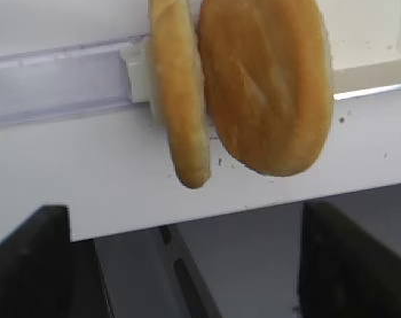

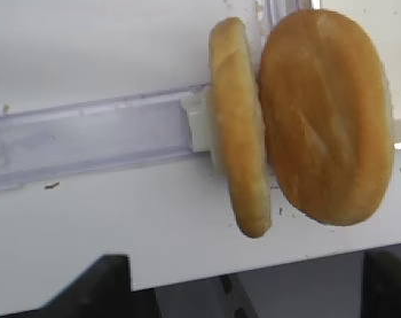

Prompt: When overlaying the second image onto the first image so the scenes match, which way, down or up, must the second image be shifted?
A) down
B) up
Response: B

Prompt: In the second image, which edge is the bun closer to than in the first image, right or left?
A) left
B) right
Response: B

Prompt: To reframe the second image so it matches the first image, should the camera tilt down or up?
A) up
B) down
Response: B

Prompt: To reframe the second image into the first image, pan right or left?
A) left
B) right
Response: B

